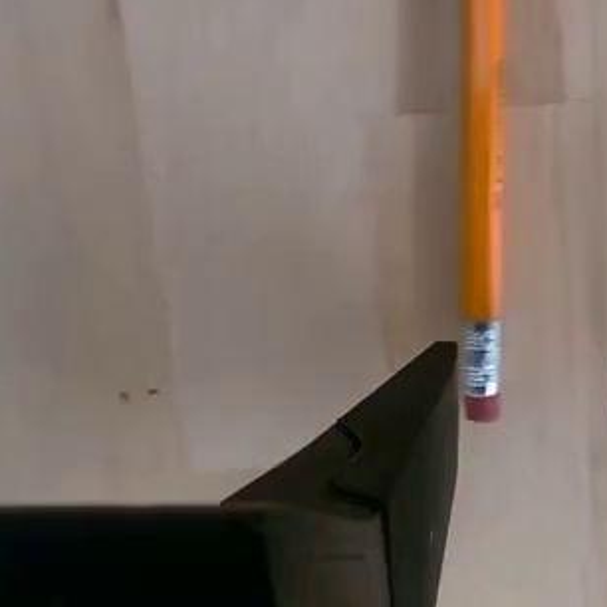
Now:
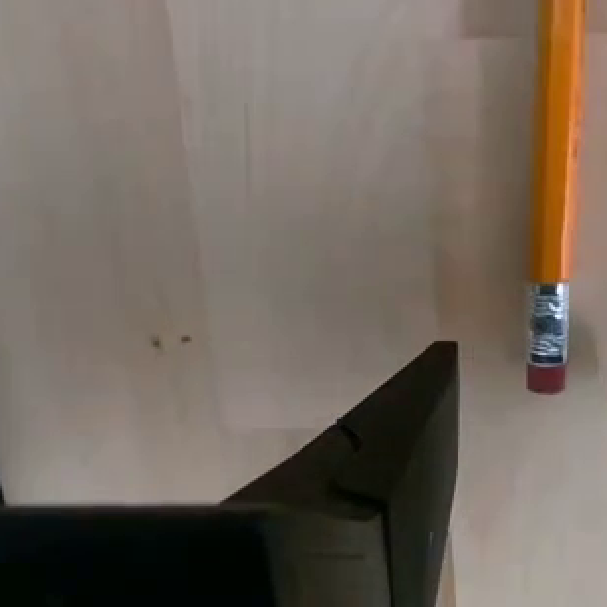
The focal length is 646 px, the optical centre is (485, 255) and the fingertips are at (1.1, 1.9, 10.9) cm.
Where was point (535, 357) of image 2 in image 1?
[473, 389]
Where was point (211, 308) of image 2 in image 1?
[176, 362]
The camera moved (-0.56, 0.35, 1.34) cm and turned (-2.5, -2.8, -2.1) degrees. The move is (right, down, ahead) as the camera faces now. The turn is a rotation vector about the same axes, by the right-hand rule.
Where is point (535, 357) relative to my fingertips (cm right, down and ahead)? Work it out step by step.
Same point in image 1: (473, 389)
Lens distortion: small
Without the rotation = (473, 389) rotated by (2.5, 2.8, 2.1) degrees = (500, 360)
Shift in x = 500 − 535 = -35 px
Pixels from centre = 500 − 485 = 15 px
Depth = (focal length × move right − pixels from centre × move ahead) / shift = (646 × (-0.56) − 15 × 1.34) / (-35) = (-361.76 − 20.1) / (-35) = -381.86 / (-35) = 10.9 cm
Right of the camera = (x − centre x) × depth / focal length = (535 − 485) × 10.9 / 646 = 0.8 cm
Down from the camera = (y − centre y) × depth / focal length = (357 − 255) × 10.9 / 646 = 1.7 cm
Offset = (right, down, depth) − fingertips = (0.8, 1.7, 10.9) − (1.1, 1.9, 10.9) = (-0.3, -0.2, 0.0) cm
Would the fingertips close on that exact spot? yes
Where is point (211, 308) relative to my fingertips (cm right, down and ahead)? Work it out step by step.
Same point in image 1: (176, 362)
Lens distortion: small
Without the rotation = (176, 362) rotated by (2.5, 2.8, 2.1) degrees = (213, 321)
Shift in y = 321 − 308 = 13 px
Pixels from centre = 321 − 255 = 66 px
Depth = (focal length × move down − pixels from centre × move ahead) / shift = (646 × 0.35 − 66 × 1.34) / 13 = (226.1 − 88.44) / 13 = 137.66 / 13 = 10.6 cm
Right of the camera = (x − centre x) × depth / focal length = (211 − 485) × 10.6 / 646 = -4.5 cm
Down from the camera = (y − centre y) × depth / focal length = (308 − 255) × 10.6 / 646 = 0.9 cm
Offset = (right, down, depth) − fingertips = (-4.5, 0.9, 10.6) − (1.1, 1.9, 10.9) = (-5.6, -1.0, -0.3) cm
Would the fingertips close on that exact spot? no
